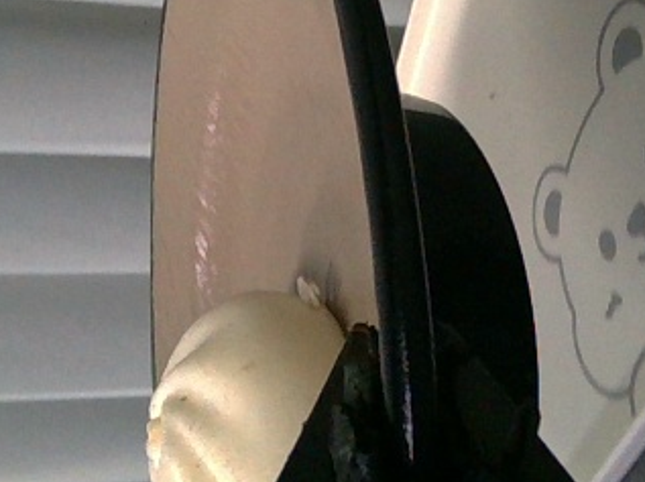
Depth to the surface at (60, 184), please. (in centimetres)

53.6 centimetres

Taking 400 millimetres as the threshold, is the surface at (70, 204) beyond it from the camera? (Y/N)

Y

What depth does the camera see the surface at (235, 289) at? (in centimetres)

23.1 centimetres

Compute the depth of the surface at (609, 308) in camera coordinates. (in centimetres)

24.8 centimetres

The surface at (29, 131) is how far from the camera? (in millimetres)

468 millimetres

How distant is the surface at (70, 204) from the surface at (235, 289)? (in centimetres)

34.5 centimetres

